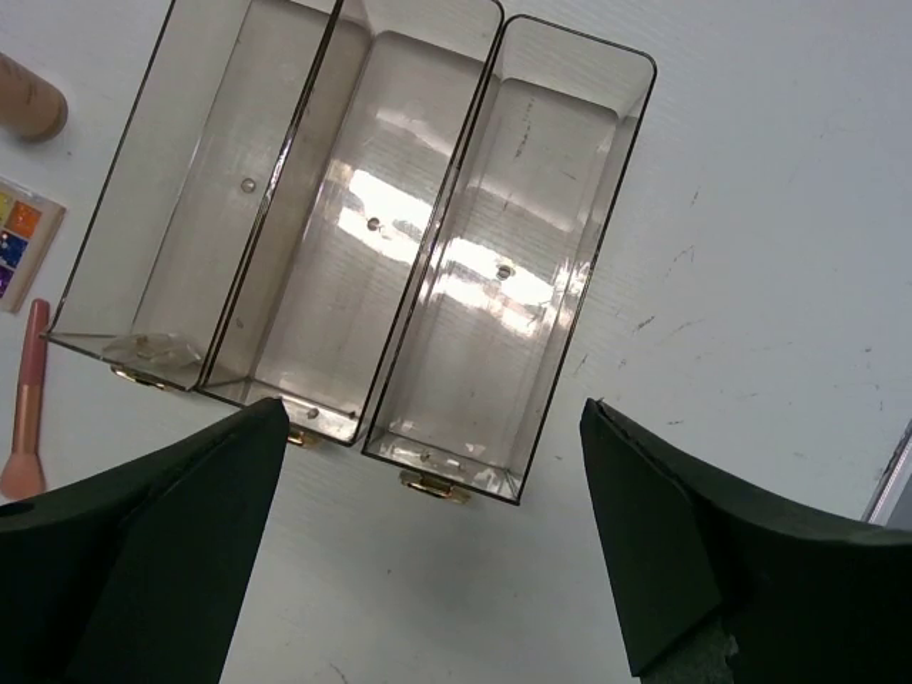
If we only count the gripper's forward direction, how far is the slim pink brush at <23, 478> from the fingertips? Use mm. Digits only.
62
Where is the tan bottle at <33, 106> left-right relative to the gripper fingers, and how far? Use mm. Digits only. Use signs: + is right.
-231
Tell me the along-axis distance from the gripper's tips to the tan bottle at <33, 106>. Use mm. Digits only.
216
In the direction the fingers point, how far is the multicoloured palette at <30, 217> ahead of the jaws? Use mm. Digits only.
183
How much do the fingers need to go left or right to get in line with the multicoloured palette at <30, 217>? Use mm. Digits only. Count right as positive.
-246
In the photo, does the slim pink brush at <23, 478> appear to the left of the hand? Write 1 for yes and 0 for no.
1
